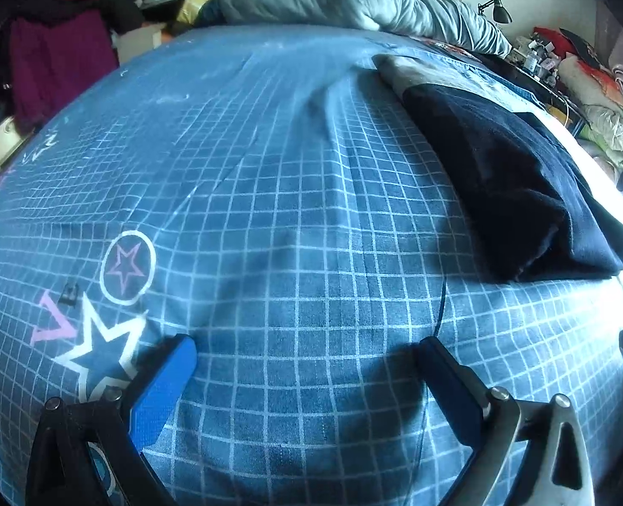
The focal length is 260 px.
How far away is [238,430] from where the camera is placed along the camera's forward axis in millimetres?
87

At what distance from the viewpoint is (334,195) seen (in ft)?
0.51

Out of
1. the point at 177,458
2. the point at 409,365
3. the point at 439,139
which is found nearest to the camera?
the point at 177,458

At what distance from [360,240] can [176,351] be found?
0.346 feet

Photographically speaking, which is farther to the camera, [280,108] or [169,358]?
[280,108]

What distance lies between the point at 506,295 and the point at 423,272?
2.41 inches

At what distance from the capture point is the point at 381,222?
0.486ft

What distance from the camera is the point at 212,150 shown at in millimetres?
181

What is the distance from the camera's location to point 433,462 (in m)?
0.08

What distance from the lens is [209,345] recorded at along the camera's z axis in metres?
0.11

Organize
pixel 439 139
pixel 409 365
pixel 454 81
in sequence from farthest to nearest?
pixel 454 81
pixel 439 139
pixel 409 365

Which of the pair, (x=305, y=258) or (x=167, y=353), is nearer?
(x=167, y=353)

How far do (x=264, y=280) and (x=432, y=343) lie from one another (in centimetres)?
8.3

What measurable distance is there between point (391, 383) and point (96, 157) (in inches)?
11.87

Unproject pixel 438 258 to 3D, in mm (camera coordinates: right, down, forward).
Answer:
(73, 3, 138)

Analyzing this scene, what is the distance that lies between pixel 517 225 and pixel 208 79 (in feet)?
1.23

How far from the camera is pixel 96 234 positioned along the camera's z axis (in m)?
0.13

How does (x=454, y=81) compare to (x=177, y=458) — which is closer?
(x=177, y=458)

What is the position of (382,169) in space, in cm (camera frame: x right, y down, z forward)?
(5.0, -5.9, 17.3)

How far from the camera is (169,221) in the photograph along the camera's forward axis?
0.14 metres

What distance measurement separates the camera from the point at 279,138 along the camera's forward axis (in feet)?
0.62

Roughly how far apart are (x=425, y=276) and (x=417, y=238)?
0.02 metres

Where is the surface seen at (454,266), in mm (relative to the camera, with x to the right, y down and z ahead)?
(82, 7, 135)
